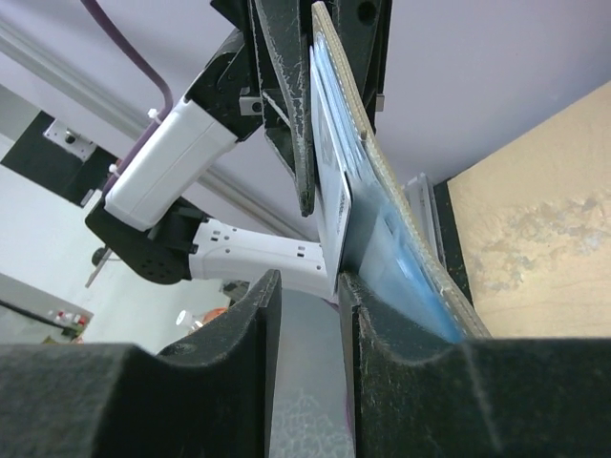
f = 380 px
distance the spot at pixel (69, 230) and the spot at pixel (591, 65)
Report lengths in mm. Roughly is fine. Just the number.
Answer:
2978
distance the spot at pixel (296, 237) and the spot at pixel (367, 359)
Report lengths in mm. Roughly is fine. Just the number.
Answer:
772
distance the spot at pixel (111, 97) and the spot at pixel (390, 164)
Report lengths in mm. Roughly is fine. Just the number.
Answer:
521
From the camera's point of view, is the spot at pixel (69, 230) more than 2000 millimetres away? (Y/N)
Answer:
Y
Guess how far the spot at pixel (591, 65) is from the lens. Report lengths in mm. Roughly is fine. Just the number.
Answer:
531
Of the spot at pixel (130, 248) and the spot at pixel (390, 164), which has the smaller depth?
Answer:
spot at pixel (130, 248)
